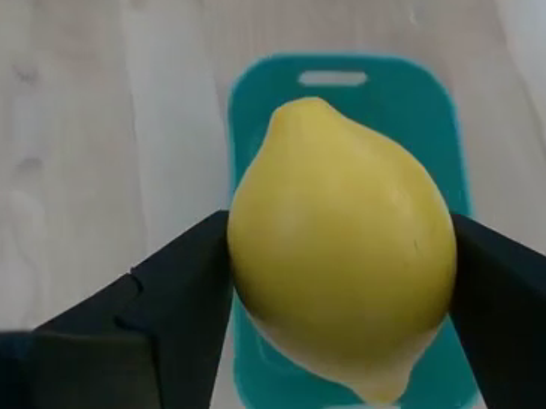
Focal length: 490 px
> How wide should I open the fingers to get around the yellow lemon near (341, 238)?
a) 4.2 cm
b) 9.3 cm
a) 4.2 cm
